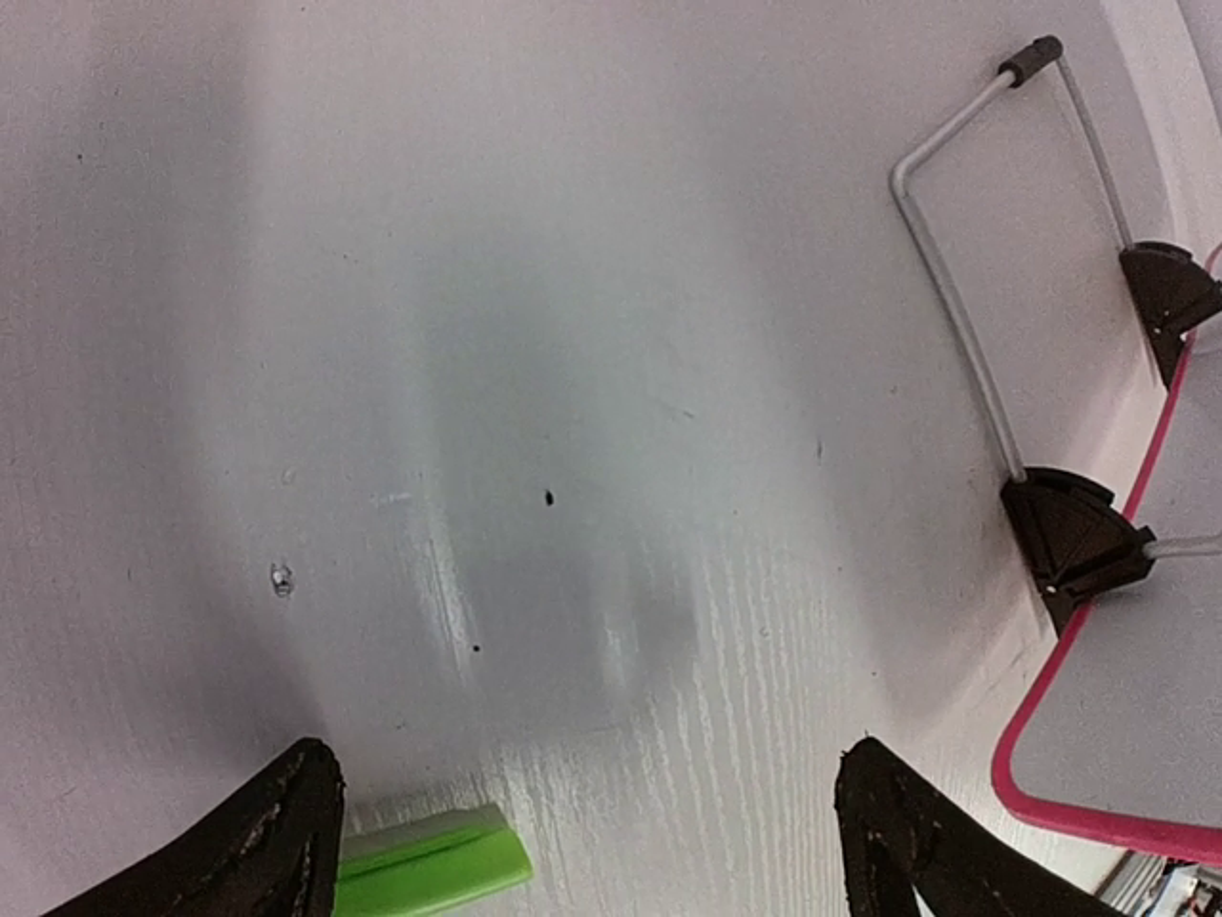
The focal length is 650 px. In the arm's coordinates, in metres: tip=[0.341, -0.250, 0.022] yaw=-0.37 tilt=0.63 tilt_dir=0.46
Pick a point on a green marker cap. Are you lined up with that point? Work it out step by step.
Green marker cap: pixel (430, 866)
Spot straight below the gripper: (545, 727)
Error right in the picture ≈ -0.025 m
Error up in the picture ≈ -0.024 m
Picture right, in the arm's axes = (cos(yaw), sin(yaw)) = (cos(-0.37), sin(-0.37)) = (0.932, -0.362)
Picture up, in the arm's axes = (-sin(yaw), cos(yaw)) = (0.362, 0.932)
Move = error right × picture right + error up × picture up = -0.025 × (0.932, -0.362) + (-0.024) × (0.362, 0.932) = (-0.032, -0.013) m
New position = tip + move = (0.341, -0.250) + (-0.032, -0.013) = (0.309, -0.263) m
Distance to move = √((-0.032)² + (-0.013)²) = 0.035 m
Lined up (within 0.02 m)? 0.035 ≥ 0.02, so no
